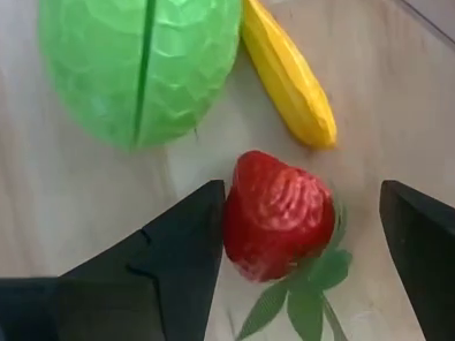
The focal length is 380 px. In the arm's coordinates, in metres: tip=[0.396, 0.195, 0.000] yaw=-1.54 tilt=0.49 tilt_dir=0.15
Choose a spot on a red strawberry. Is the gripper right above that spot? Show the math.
Red strawberry: at (278, 228)
Where the gripper would land: (313, 196)
Gap right in the image ≈ -0.009 m
Gap up in the image ≈ -0.008 m
Image right, in the arm's axes = (cos(yaw), sin(yaw)) = (cos(-1.54), sin(-1.54)) = (0.031, -1.000)
Image up, in the arm's axes = (-sin(yaw), cos(yaw)) = (1.000, 0.031)
Move = gap right · image right + gap up · image up = -0.009 · (0.031, -1.000) + (-0.008) · (1.000, 0.031) = (-0.008, 0.009) m
Target = tip + move = (0.396, 0.195) + (-0.008, 0.009) = (0.388, 0.204) m
Length of the move = √((-0.008)² + 0.009²) = 0.012 m
Lined up (within 0.02 m)? 0.012 < 0.02, so yes
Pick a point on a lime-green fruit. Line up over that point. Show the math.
Lime-green fruit: at (141, 30)
Where the gripper would land: (313, 196)
Gap right in the image ≈ -0.037 m
Gap up in the image ≈ 0.034 m
Image right, in the arm's axes = (cos(yaw), sin(yaw)) = (cos(-1.54), sin(-1.54)) = (0.031, -1.000)
Image up, in the arm's axes = (-sin(yaw), cos(yaw)) = (1.000, 0.031)
Move = gap right · image right + gap up · image up = -0.037 · (0.031, -1.000) + 0.034 · (1.000, 0.031) = (0.033, 0.038) m
Target = tip + move = (0.396, 0.195) + (0.033, 0.038) = (0.429, 0.233) m
Length of the move = √(0.033² + 0.038²) = 0.050 m
Lined up before moving (within 0.02 m)? 0.050 ≥ 0.02, so no
